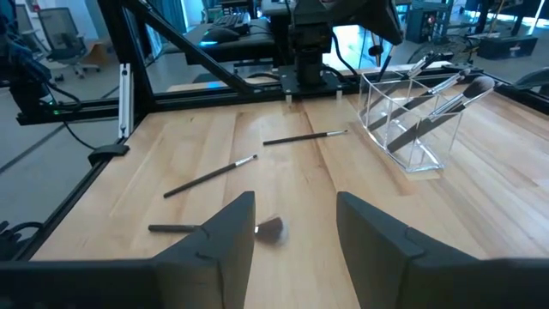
- In this picture, how far from the camera is the spot at (118, 162)?
a: 27.8 cm b: 43.2 cm c: 67.2 cm
- b
- Camera distance of the spot at (152, 12)?
a: 23.5 cm b: 5.0 cm c: 50.6 cm d: 10.9 cm
- c
- Find the distance between the spot at (69, 17) and the spot at (118, 162).
a: 1764.2 cm b: 3520.3 cm c: 443.1 cm d: 884.2 cm
- c
- distance from camera to the spot at (268, 88)?
a: 60.3 cm b: 37.9 cm c: 23.8 cm
- a
- How far is the spot at (69, 17) from me, looking through this camera?
a: 363.5 cm b: 563.2 cm c: 872.6 cm d: 1352.0 cm
- a
- The spot at (316, 236) or the spot at (485, 49): which one is farther away from the camera?
a: the spot at (485, 49) b: the spot at (316, 236)
- a
- From the camera, how far is the spot at (131, 99)?
a: 53.4 cm b: 95.2 cm c: 169.6 cm d: 302.4 cm
- a
